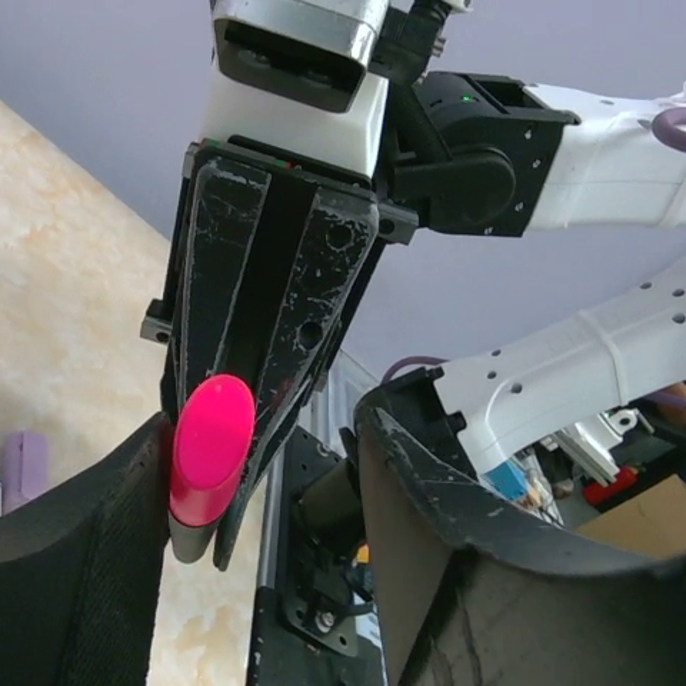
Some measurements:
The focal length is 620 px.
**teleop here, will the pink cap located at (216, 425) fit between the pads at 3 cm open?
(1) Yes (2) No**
1

